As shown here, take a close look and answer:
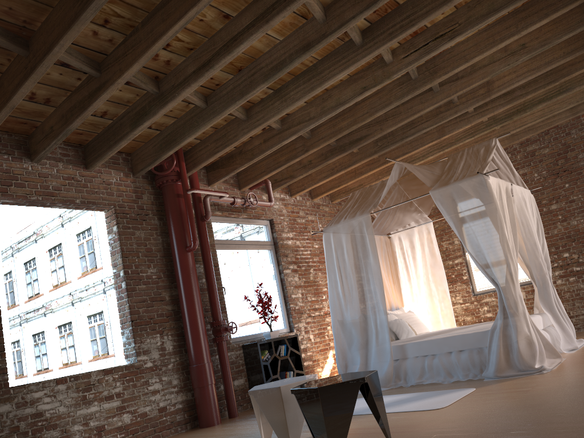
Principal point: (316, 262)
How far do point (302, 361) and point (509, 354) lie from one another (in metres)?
3.08

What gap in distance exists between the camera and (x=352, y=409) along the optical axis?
3.17 metres

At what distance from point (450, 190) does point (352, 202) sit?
1.71 meters

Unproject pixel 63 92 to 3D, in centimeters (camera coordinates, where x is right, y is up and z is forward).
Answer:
(-233, 156, 461)

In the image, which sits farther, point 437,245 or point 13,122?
point 437,245

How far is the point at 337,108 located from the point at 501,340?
308 centimetres

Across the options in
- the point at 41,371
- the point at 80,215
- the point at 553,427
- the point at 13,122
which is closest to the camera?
the point at 553,427

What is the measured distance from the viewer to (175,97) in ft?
15.3

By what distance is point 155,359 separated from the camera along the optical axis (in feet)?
18.9

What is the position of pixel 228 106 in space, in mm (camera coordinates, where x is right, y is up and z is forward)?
(-895, 1568, 5071)

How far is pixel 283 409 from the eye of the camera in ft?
12.2

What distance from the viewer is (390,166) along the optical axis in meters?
8.59

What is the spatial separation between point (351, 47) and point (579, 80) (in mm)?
3793

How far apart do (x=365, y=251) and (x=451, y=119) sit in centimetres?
261

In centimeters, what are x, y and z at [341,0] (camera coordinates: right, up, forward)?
(19, 220, 423)

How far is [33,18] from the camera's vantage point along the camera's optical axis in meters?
3.68

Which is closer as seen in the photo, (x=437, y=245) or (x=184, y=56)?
(x=184, y=56)

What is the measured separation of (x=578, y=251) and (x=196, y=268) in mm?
5887

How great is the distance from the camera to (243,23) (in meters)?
4.11

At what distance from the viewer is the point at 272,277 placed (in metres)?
7.76

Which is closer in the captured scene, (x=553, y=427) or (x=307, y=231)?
(x=553, y=427)

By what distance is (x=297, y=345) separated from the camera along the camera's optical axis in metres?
7.27

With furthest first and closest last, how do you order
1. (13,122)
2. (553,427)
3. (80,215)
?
(80,215) → (13,122) → (553,427)
